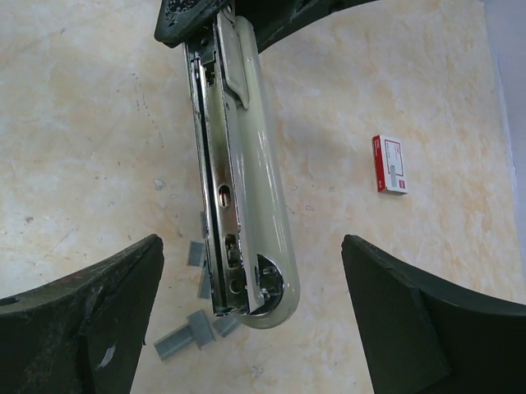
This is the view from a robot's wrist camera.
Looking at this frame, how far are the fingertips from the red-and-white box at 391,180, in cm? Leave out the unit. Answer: 26.9
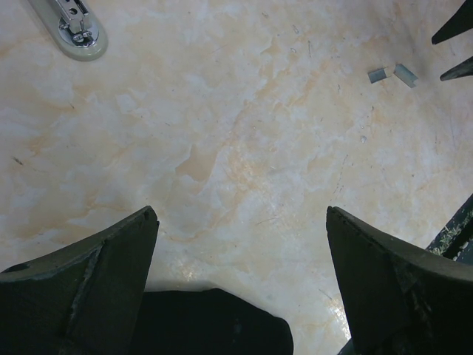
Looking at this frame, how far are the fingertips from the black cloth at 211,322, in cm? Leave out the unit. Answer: 13.4
